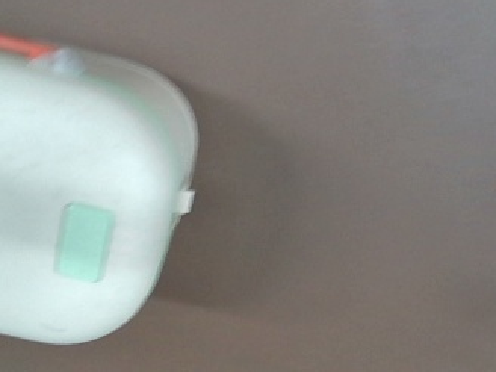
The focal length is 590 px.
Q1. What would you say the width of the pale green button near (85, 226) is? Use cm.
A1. 2.6 centimeters

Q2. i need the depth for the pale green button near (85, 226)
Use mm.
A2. 319 millimeters

